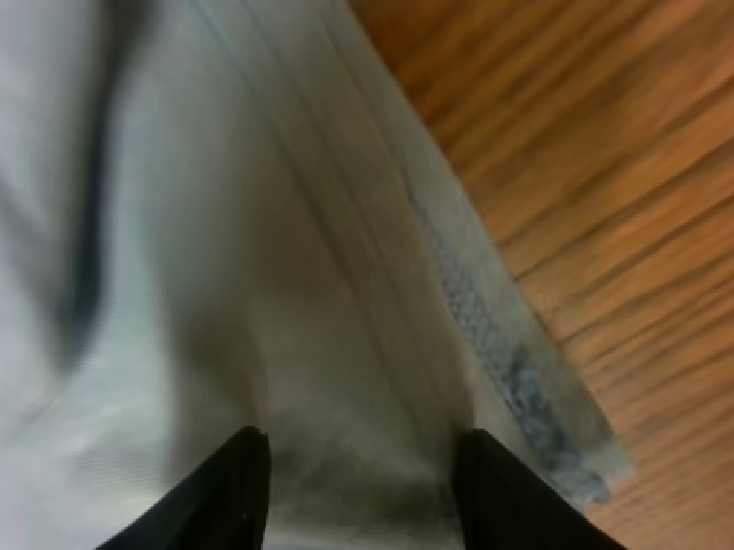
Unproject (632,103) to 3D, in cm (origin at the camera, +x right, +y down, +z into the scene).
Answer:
(4.7, -3.0, 8.7)

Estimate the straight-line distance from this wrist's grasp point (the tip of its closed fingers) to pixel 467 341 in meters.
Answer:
0.03

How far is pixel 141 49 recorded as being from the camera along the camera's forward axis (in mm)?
81

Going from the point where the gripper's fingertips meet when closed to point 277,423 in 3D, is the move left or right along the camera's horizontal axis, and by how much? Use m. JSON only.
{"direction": "left", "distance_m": 0.018}

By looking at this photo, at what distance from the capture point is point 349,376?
4.16 inches

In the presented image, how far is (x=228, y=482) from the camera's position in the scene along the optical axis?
7.1cm

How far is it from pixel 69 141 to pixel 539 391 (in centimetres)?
10.6

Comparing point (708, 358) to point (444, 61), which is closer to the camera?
point (444, 61)

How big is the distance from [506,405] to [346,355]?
0.04m

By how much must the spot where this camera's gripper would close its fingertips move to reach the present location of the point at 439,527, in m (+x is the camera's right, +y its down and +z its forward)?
(0.019, 0.027, 0.026)

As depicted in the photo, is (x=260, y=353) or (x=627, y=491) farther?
(x=627, y=491)

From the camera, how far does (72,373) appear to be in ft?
0.35

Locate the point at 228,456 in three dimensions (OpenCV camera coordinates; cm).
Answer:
(-2.2, 2.9, 7.8)

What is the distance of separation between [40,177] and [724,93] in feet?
0.41

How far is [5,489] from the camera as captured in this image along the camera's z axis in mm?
116

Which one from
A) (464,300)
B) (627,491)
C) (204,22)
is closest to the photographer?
(204,22)

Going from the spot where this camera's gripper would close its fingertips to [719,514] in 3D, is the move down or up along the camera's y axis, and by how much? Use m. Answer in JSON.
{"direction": "down", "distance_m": 0.028}

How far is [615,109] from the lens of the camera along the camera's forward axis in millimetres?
88

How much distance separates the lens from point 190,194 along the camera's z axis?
9.1cm

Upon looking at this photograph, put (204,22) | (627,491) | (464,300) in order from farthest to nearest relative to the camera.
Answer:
1. (627,491)
2. (464,300)
3. (204,22)

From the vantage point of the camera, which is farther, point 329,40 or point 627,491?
point 627,491

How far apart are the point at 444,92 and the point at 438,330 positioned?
46mm

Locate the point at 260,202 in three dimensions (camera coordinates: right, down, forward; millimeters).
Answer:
(-20, -13, 92)

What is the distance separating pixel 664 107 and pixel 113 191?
3.96 inches

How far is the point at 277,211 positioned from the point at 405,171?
0.081 ft

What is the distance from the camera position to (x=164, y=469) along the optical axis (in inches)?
4.54

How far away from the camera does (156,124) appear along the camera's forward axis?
86mm
